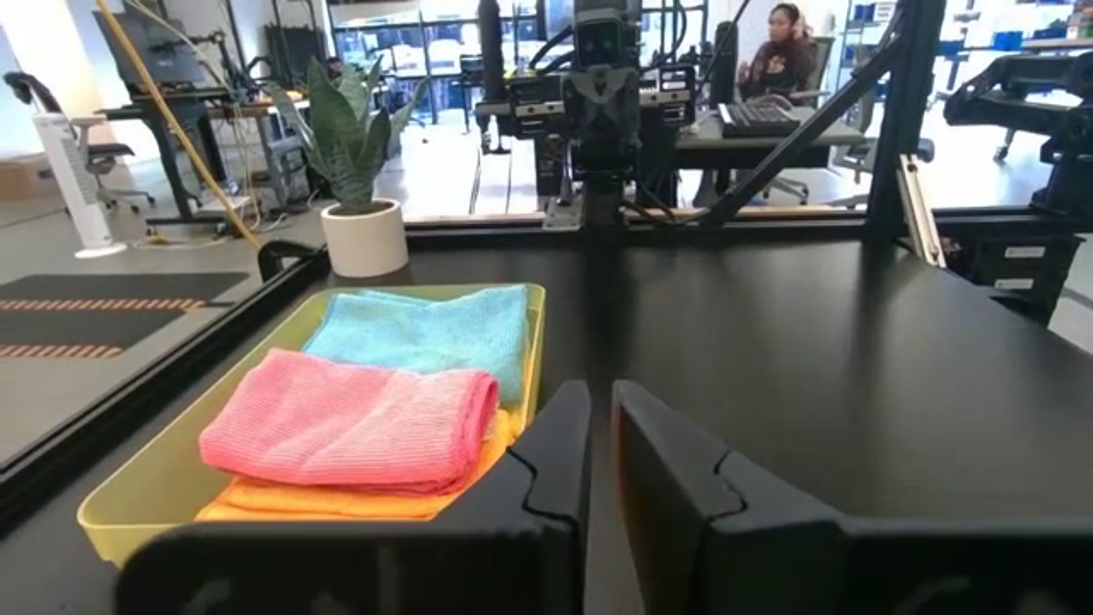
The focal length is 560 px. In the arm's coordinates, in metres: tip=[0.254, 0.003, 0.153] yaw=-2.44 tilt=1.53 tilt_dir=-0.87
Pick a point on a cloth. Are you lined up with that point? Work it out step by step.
Cloth: at (257, 501)
Where the gripper would land if lowered straight down: below the image
Error right in the image ≈ -0.171 m
Error up in the image ≈ 0.135 m
Image right, in the arm's axes = (cos(yaw), sin(yaw)) = (cos(-2.44), sin(-2.44)) = (-0.764, -0.645)
Image up, in the arm's axes = (-sin(yaw), cos(yaw)) = (0.645, -0.764)
Move = error right * image right + error up * image up = -0.171 * (-0.764, -0.645) + 0.135 * (0.645, -0.764) = (0.218, 0.007) m
Goal = tip + move = (0.254, 0.003) + (0.218, 0.007) = (0.472, 0.010) m
Distance to move = sqrt(0.218^2 + 0.007^2) = 0.218 m
Lined up (within 0.02 m)? 0.218 >= 0.02, so no
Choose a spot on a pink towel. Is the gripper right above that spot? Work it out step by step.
Pink towel: at (325, 424)
Where the gripper would land if lowered straight down: below the image
Error right in the image ≈ -0.138 m
Error up in the image ≈ 0.161 m
Image right, in the arm's axes = (cos(yaw), sin(yaw)) = (cos(-2.44), sin(-2.44)) = (-0.764, -0.645)
Image up, in the arm's axes = (-sin(yaw), cos(yaw)) = (0.645, -0.764)
Move = error right * image right + error up * image up = -0.138 * (-0.764, -0.645) + 0.161 * (0.645, -0.764) = (0.209, -0.034) m
Goal = tip + move = (0.254, 0.003) + (0.209, -0.034) = (0.463, -0.031) m
Distance to move = sqrt(0.209^2 + (-0.034)^2) = 0.212 m
Lined up (within 0.02 m)? 0.212 >= 0.02, so no
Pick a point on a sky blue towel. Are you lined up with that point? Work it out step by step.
Sky blue towel: at (385, 330)
Where the gripper would land if lowered straight down: below the image
Error right in the image ≈ -0.134 m
Error up in the image ≈ 0.272 m
Image right, in the arm's axes = (cos(yaw), sin(yaw)) = (cos(-2.44), sin(-2.44)) = (-0.764, -0.645)
Image up, in the arm's axes = (-sin(yaw), cos(yaw)) = (0.645, -0.764)
Move = error right * image right + error up * image up = -0.134 * (-0.764, -0.645) + 0.272 * (0.645, -0.764) = (0.278, -0.121) m
Goal = tip + move = (0.254, 0.003) + (0.278, -0.121) = (0.532, -0.118) m
Distance to move = sqrt(0.278^2 + (-0.121)^2) = 0.303 m
Lined up (within 0.02 m)? 0.303 >= 0.02, so no
